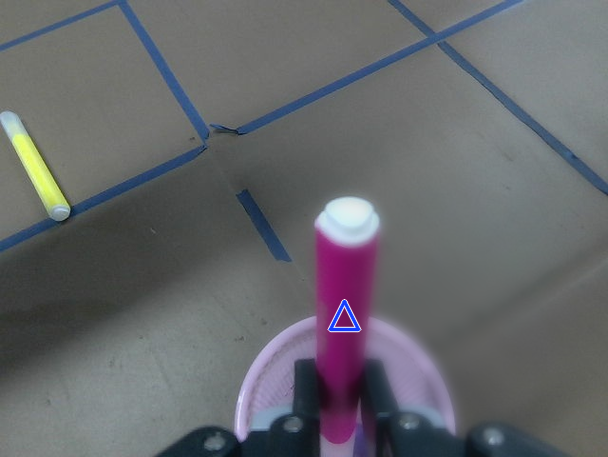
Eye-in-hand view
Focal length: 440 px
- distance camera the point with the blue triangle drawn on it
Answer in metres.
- 0.116 metres.
